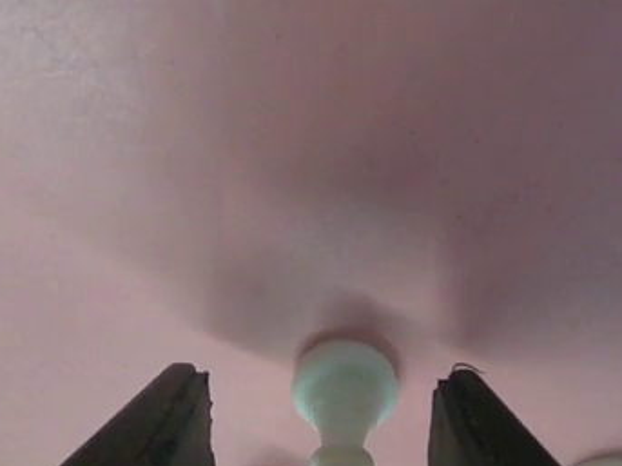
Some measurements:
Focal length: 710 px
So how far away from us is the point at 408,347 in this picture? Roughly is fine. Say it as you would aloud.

eleven centimetres

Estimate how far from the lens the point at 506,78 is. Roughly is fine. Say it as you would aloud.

eight centimetres

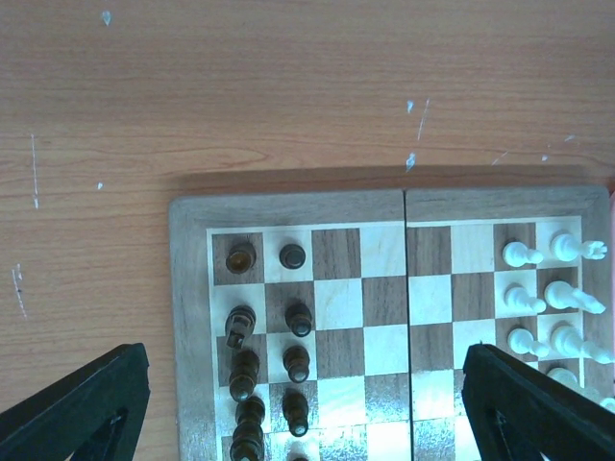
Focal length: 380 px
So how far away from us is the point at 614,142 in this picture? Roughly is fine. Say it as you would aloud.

twenty-seven centimetres

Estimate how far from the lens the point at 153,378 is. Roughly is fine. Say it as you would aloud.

twenty-four centimetres

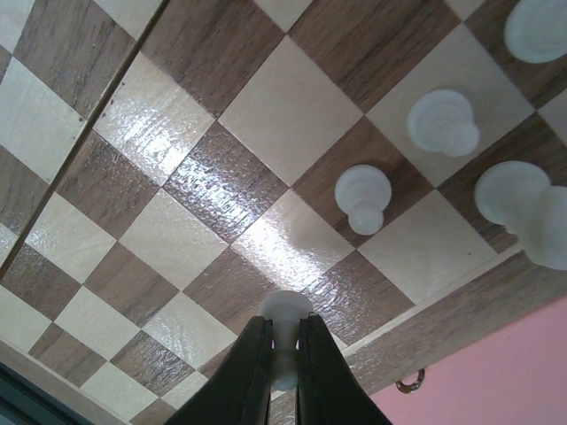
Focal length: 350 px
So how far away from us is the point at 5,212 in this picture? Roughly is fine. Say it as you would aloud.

thirteen centimetres

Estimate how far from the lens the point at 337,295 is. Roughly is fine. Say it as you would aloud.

twelve centimetres

